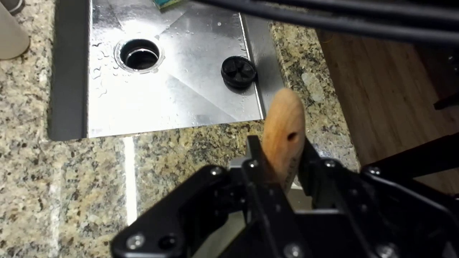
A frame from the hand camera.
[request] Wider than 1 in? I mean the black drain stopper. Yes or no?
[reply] yes
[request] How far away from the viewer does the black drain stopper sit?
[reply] 24.9 in
